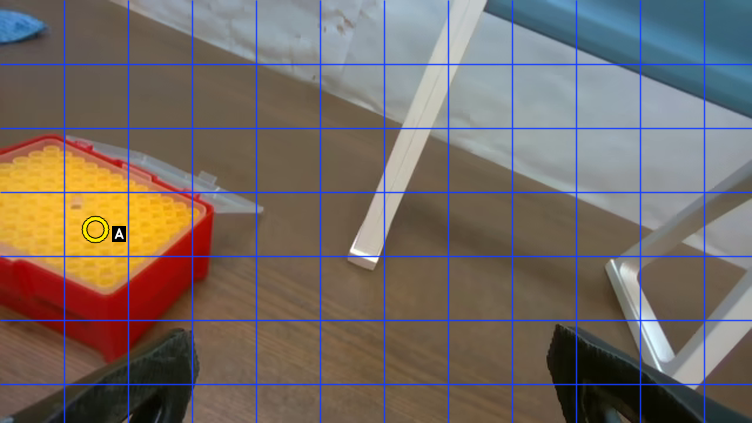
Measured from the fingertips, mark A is 187 mm away.
